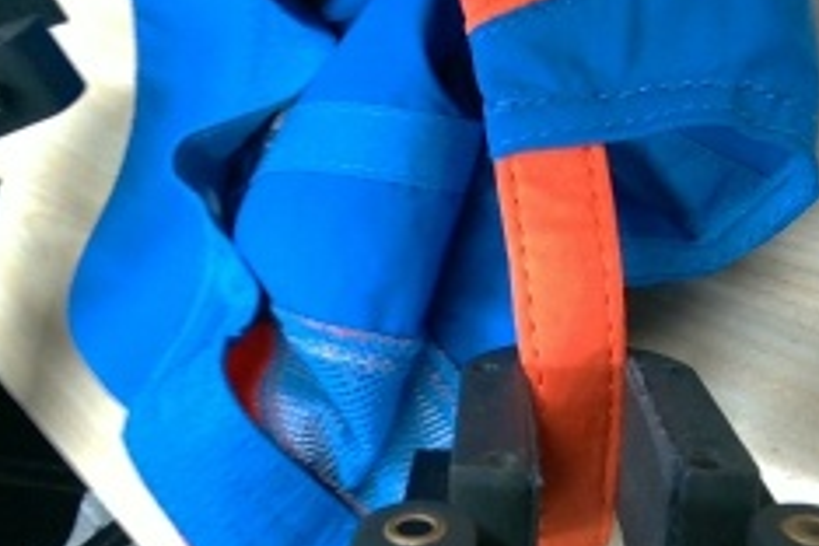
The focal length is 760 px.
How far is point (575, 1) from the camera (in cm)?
8.5
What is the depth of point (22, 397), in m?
0.31
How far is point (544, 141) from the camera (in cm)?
8.8
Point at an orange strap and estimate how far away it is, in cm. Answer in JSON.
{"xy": [551, 180], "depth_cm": 8.9}
